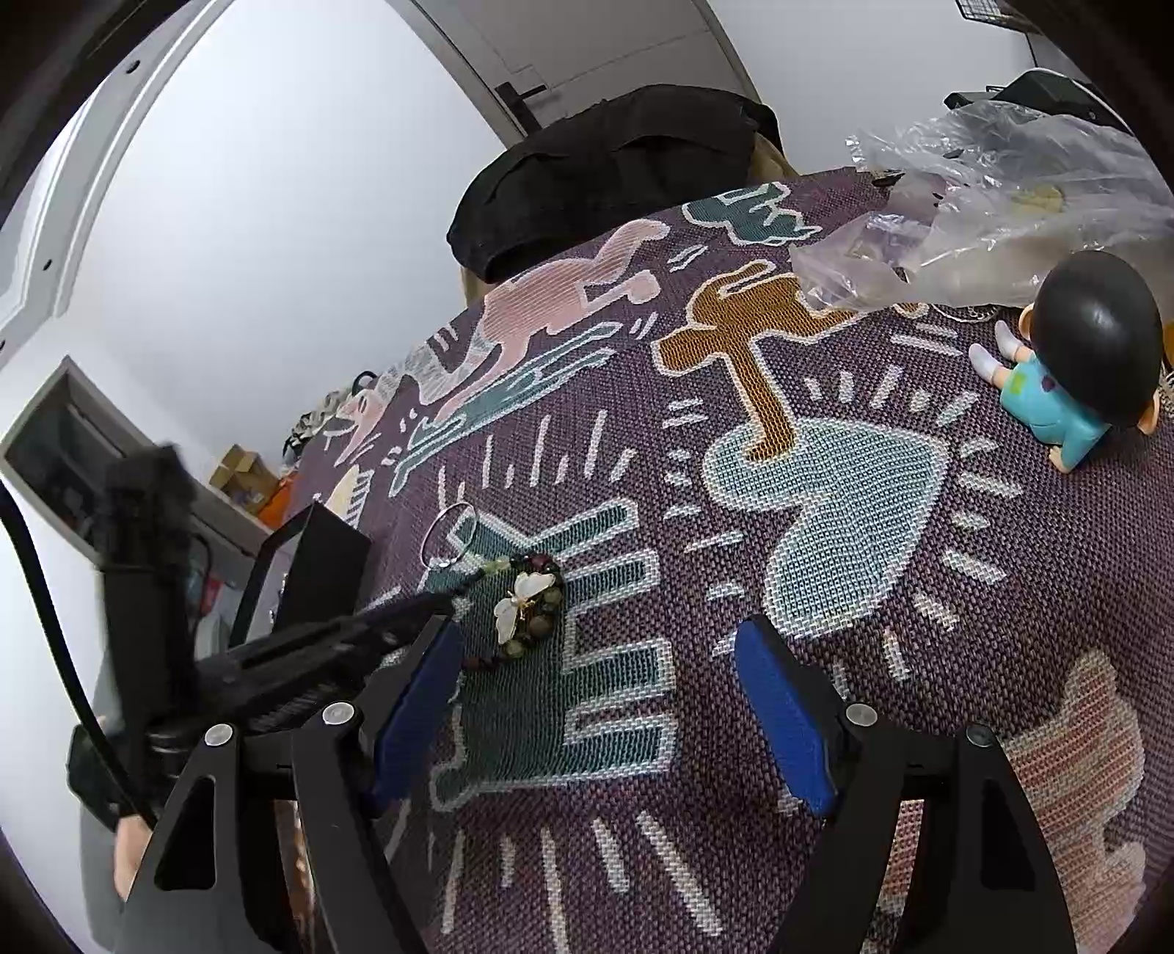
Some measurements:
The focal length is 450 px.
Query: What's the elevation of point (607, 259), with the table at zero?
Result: approximately 2 cm
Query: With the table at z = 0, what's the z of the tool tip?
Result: approximately 5 cm
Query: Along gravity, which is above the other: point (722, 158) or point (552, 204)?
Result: point (552, 204)
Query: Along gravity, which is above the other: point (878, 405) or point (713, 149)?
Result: point (713, 149)
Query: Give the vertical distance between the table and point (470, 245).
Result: approximately 7 cm
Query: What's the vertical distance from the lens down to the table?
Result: approximately 16 cm
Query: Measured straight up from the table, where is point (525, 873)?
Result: approximately 0 cm
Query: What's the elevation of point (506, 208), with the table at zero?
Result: approximately 9 cm
